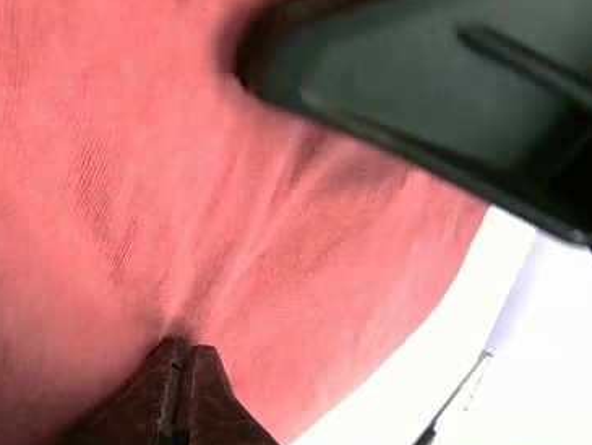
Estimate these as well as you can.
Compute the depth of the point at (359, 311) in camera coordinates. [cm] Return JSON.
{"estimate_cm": 20.1}
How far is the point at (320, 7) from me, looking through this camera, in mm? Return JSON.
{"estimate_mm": 104}
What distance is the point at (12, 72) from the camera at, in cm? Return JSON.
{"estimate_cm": 7.9}
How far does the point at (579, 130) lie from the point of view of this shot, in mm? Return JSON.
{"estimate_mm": 133}
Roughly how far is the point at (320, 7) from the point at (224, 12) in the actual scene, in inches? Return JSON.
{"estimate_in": 0.6}
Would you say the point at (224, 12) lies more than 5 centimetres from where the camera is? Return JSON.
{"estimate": true}
